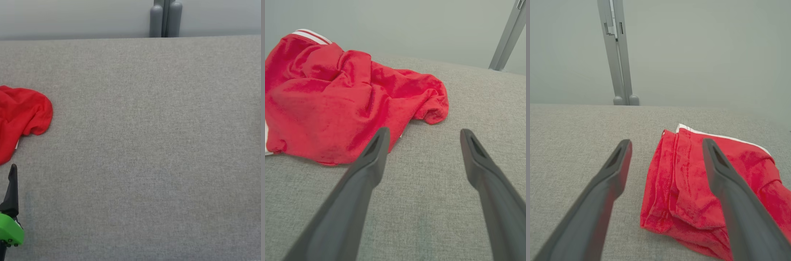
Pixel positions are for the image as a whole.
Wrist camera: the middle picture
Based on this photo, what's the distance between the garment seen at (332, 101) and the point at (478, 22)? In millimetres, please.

approximately 544 mm

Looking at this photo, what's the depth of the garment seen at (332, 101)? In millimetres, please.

approximately 183 mm

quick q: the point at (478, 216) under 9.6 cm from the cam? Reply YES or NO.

NO

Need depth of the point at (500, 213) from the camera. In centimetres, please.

approximately 6.0 cm

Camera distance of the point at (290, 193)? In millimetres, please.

approximately 165 mm

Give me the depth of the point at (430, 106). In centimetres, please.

approximately 21.2 cm

